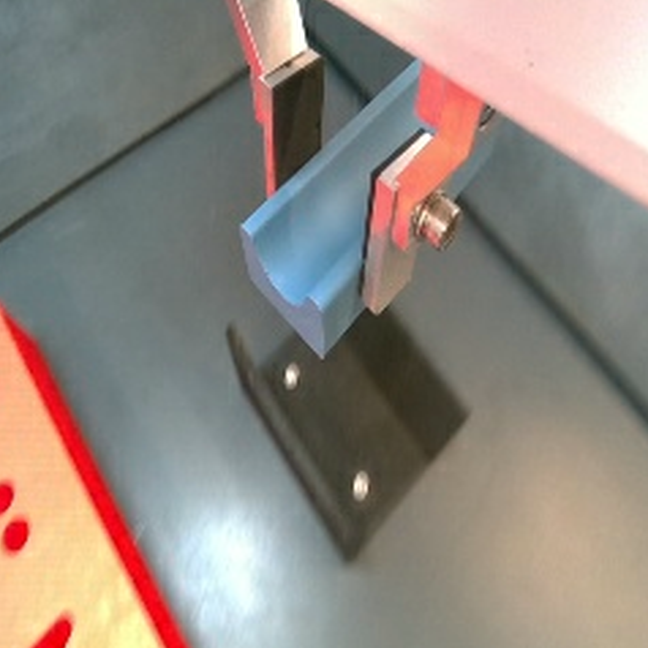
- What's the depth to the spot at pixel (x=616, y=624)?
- That's 11 in.
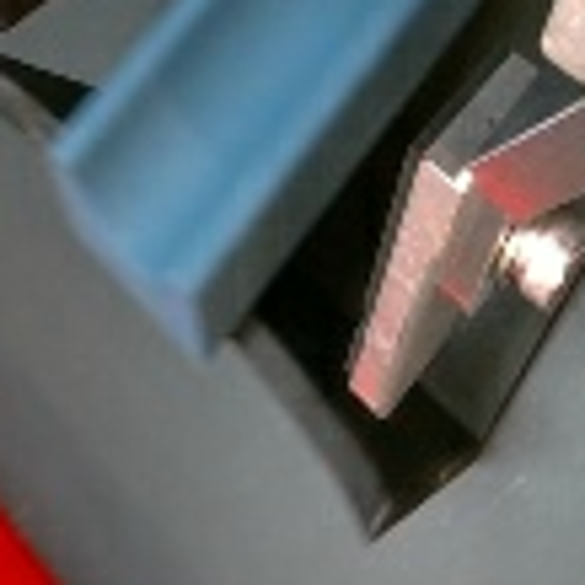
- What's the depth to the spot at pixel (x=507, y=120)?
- That's 4 in.
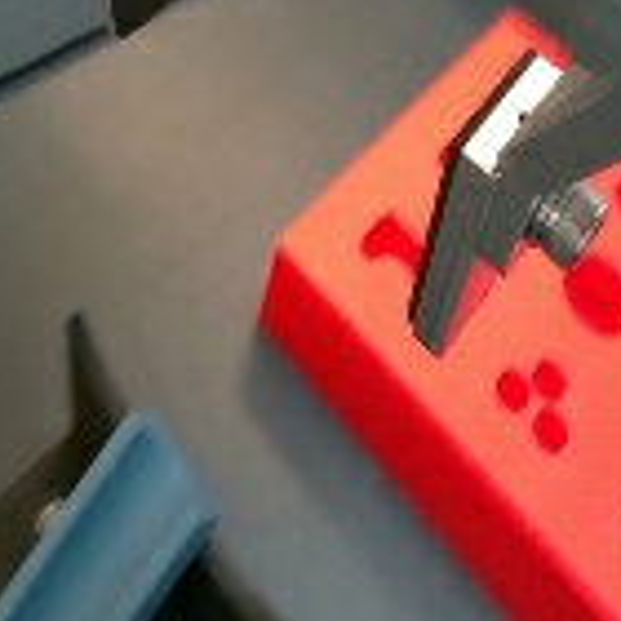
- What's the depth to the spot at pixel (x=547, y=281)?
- That's 14 in.
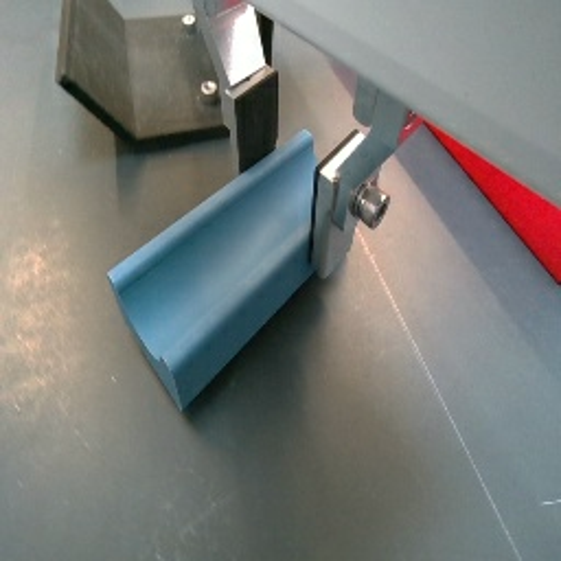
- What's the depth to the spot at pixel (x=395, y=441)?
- That's 5 in.
